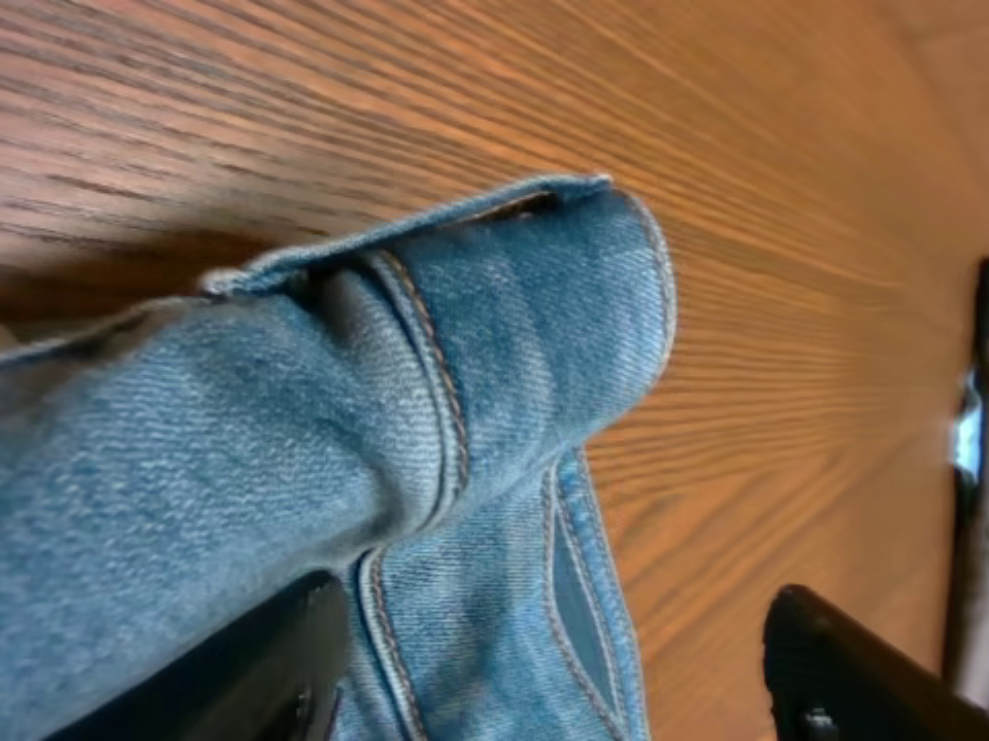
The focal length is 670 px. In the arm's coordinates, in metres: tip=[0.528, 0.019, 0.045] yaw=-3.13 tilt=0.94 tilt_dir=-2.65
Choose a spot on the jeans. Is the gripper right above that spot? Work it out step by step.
Jeans: at (326, 418)
Where the gripper would land: (374, 543)
Error right in the image ~ -0.030 m
Error up in the image ~ 0.029 m
Image right, in the arm's axes = (cos(yaw), sin(yaw)) = (cos(-3.13), sin(-3.13)) = (-1.000, -0.012)
Image up, in the arm's axes = (-sin(yaw), cos(yaw)) = (0.012, -1.000)
Move = error right * image right + error up * image up = -0.030 * (-1.000, -0.012) + 0.029 * (0.012, -1.000) = (0.030, -0.029) m
New position = tip + move = (0.528, 0.019) + (0.030, -0.029) = (0.558, -0.010) m
Distance to move = sqrt(0.030**2 + (-0.029)**2) = 0.042 m
Lined up (within 0.02 m)? 0.042 >= 0.02, so no
